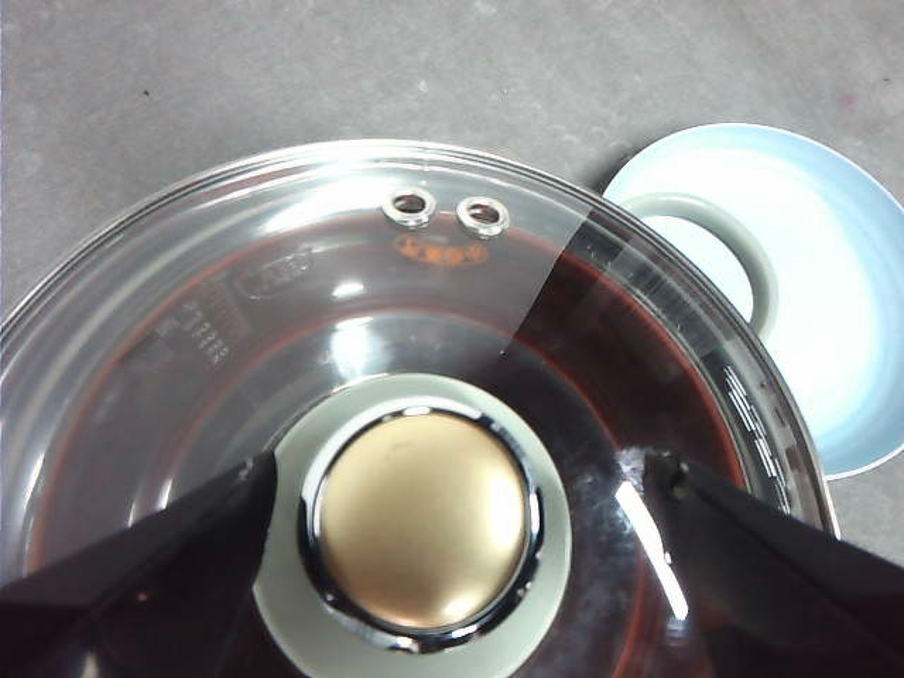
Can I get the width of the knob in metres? about 0.039 m
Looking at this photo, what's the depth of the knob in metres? about 0.116 m
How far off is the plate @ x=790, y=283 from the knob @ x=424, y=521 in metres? about 0.321 m
